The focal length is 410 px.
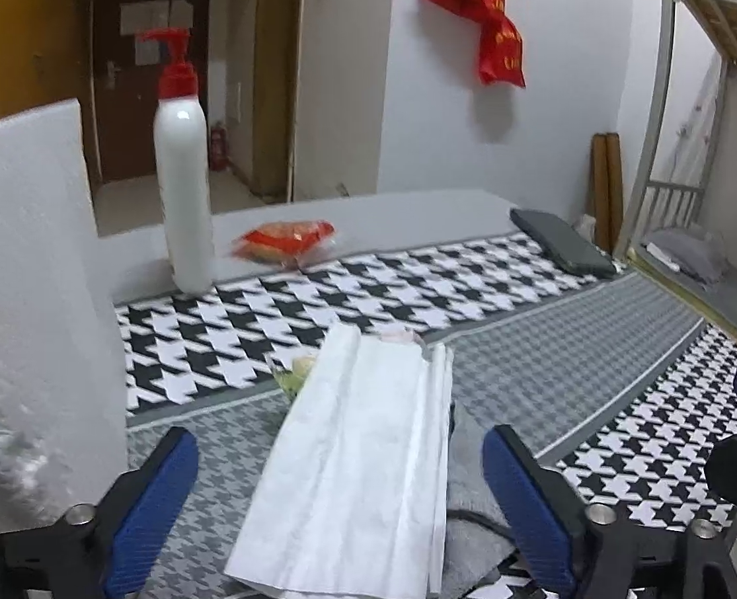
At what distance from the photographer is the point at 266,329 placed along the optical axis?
0.268 meters

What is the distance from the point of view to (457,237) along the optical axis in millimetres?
437

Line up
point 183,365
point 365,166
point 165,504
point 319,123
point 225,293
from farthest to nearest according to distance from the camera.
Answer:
1. point 319,123
2. point 365,166
3. point 225,293
4. point 183,365
5. point 165,504

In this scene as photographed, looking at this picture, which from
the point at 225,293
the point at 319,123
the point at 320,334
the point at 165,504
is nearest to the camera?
the point at 165,504

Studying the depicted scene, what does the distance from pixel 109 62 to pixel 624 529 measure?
3.920 m

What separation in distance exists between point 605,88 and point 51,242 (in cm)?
242.3

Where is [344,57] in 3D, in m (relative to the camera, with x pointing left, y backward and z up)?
(0.080, -1.398, 0.952)

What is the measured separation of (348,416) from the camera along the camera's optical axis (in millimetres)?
163

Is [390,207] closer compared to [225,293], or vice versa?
[225,293]

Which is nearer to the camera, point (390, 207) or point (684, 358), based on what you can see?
point (684, 358)

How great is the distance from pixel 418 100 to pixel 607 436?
4.385 feet

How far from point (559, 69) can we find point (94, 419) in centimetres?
203.0

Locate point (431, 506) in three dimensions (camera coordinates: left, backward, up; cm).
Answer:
(-2.5, -13.8, -7.7)

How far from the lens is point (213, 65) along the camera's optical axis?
3.019 metres

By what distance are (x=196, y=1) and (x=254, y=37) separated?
1.143 meters

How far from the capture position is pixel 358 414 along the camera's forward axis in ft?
0.538

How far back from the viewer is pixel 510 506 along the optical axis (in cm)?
8.8

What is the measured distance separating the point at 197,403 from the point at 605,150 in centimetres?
240.1

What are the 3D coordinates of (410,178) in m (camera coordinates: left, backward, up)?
(-0.157, -1.452, 0.444)

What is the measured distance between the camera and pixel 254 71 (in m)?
2.339

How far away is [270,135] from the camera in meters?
2.572

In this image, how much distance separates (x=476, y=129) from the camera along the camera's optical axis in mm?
1469

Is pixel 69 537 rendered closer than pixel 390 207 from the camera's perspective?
Yes
